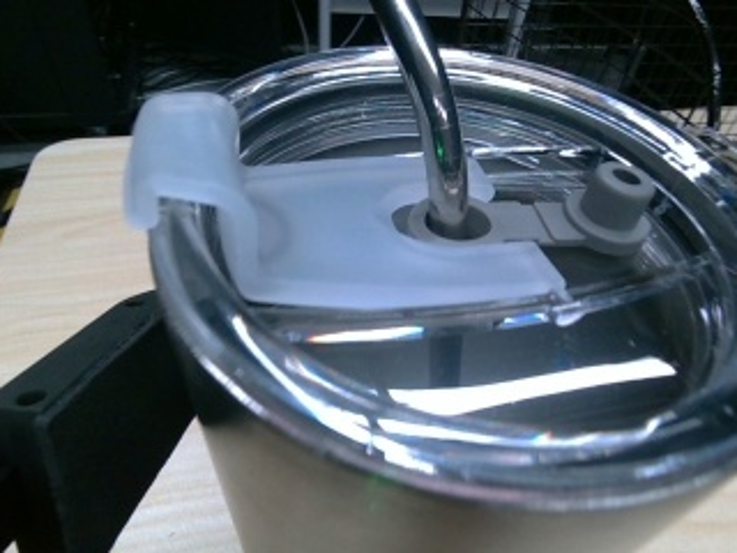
What is the depth value of point (51, 279)? Answer in centimeters.
Answer: About 28.4 centimeters.
What is the distance between point (249, 49) and point (90, 183), measured point to point? Answer in centimeters.
Answer: I get 158.5 centimeters.
Estimate depth: point (90, 183). Answer in centimeters.
Answer: The depth is 35.3 centimeters.
Distance of point (233, 49) from the lens? Answer in centimeters.
Answer: Its depth is about 177.9 centimeters.
Depth of point (58, 296) from the viewer? Answer in centimeters.
Answer: About 27.7 centimeters.
